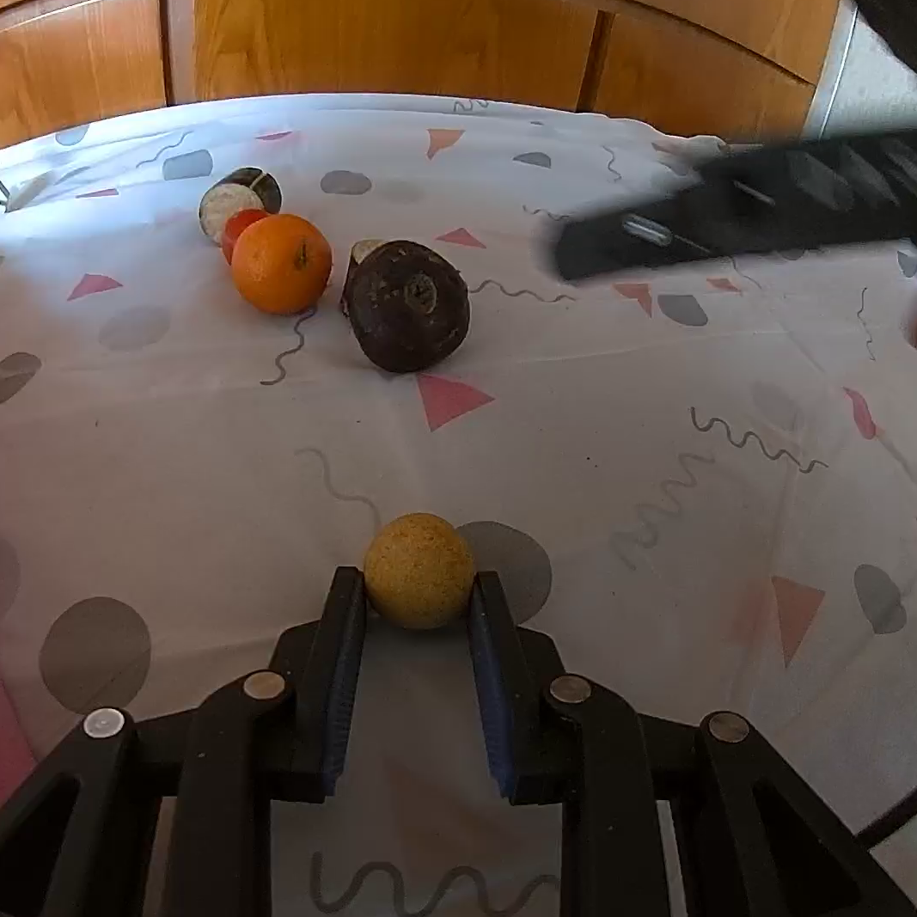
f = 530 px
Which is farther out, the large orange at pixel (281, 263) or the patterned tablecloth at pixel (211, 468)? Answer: the large orange
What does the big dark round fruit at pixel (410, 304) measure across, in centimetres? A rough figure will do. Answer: around 4 cm
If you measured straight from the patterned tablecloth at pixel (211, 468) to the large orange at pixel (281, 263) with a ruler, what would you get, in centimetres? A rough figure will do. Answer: around 8 cm
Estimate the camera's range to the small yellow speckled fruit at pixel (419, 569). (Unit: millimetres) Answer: around 107 mm
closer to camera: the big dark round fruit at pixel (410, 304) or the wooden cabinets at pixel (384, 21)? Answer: the big dark round fruit
